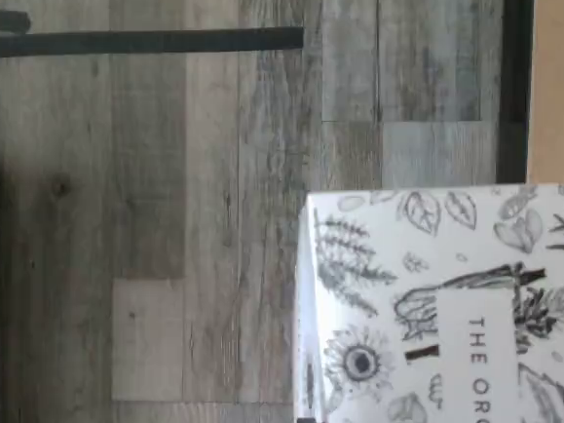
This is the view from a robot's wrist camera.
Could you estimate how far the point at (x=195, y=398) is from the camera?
52 cm
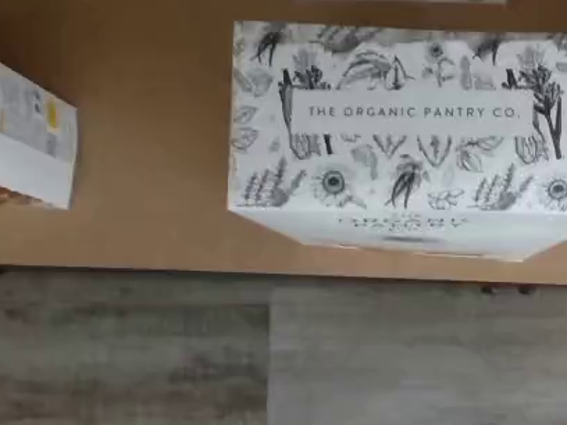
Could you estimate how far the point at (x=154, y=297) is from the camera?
54 cm
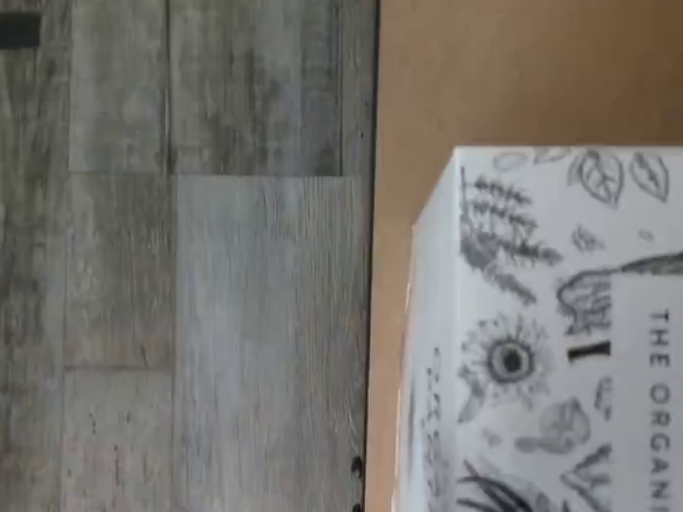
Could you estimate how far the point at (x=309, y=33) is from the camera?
39 cm
